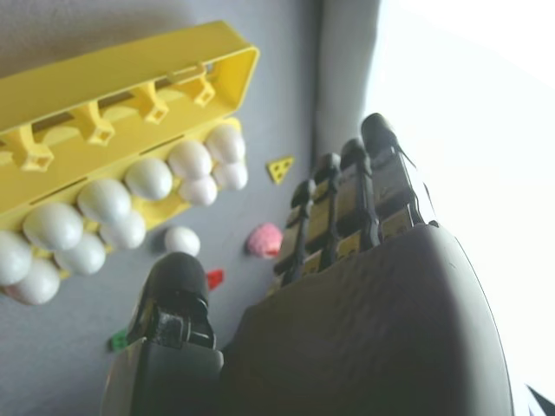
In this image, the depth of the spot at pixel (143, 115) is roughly 0.226 m.
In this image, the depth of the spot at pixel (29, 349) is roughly 0.340 m.
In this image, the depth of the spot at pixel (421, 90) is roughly 0.333 m.
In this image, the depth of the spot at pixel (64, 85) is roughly 0.169 m.
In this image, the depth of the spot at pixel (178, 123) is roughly 0.278 m.
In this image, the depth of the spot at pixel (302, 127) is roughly 0.466 m.
